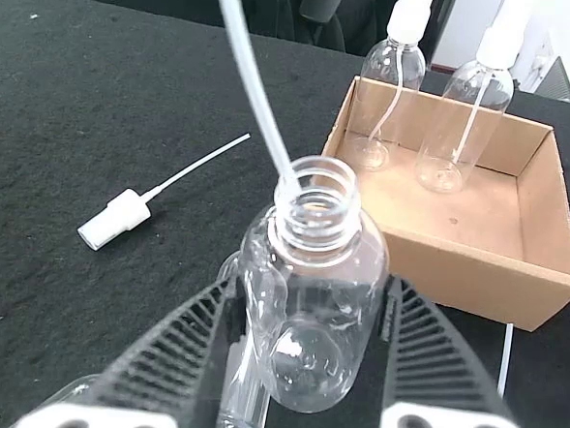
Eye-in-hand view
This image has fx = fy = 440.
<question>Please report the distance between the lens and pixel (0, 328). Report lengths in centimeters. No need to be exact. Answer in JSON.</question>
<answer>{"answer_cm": 24}</answer>
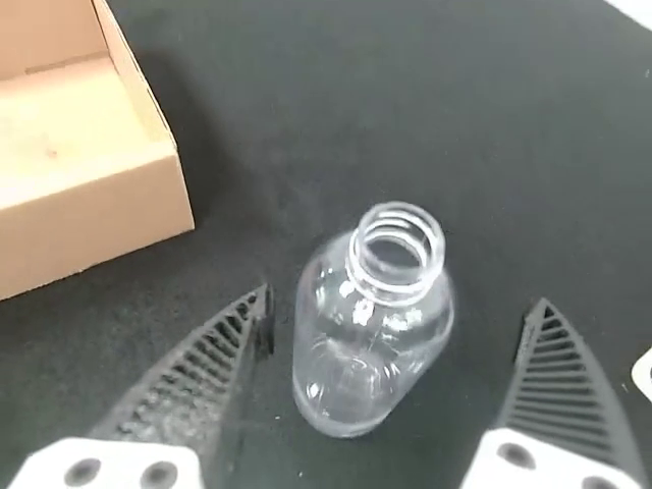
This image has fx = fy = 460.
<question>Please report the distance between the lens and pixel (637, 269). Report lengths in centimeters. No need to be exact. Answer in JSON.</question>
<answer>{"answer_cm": 22}</answer>
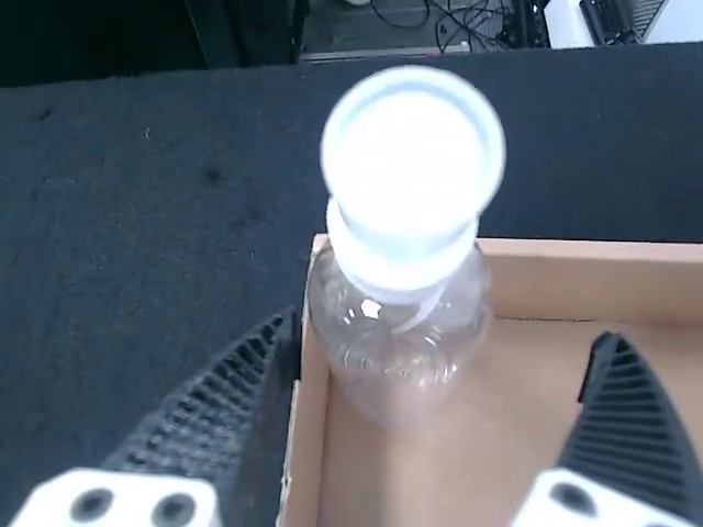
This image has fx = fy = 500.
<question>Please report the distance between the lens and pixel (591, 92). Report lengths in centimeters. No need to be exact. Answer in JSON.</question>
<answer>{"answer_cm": 24}</answer>
